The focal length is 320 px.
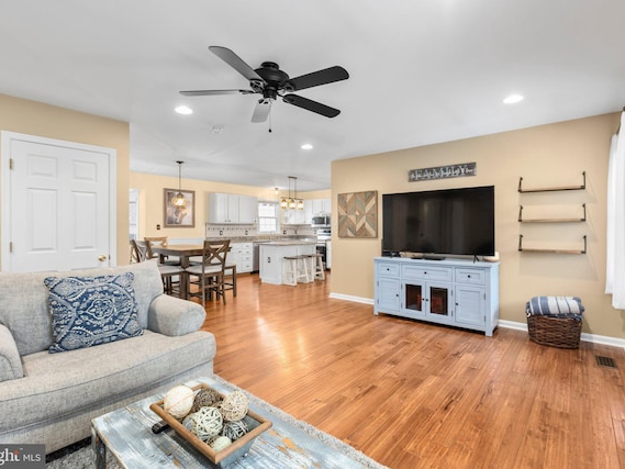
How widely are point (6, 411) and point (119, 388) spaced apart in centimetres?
44

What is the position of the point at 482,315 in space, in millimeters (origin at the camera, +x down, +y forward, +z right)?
(917, 3581, 1925)

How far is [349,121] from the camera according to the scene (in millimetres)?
3562

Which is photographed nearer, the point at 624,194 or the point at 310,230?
the point at 624,194

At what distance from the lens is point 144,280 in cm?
252

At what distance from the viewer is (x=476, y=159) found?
4.05 meters

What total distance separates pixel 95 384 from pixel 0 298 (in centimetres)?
91

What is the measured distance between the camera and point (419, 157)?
15.0 feet

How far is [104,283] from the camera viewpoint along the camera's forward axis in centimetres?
219

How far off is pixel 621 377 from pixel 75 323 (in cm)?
399

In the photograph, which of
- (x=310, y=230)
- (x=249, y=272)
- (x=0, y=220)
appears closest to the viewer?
(x=0, y=220)

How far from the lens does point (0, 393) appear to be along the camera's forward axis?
1.48m

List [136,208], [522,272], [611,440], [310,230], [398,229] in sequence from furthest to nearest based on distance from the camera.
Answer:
[310,230] → [136,208] → [398,229] → [522,272] → [611,440]

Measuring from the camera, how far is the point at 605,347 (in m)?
3.16

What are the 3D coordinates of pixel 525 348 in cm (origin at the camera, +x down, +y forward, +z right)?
(114, 315, 213)

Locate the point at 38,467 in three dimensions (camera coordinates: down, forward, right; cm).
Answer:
(108, 153, -127)

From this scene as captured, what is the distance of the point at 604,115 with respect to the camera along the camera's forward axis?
3.23 m

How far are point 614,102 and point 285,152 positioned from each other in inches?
153

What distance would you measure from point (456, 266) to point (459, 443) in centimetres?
231

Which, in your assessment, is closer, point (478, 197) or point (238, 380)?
point (238, 380)

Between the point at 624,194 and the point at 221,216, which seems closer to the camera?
the point at 624,194

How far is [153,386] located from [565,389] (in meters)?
2.87

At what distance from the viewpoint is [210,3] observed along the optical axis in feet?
5.78
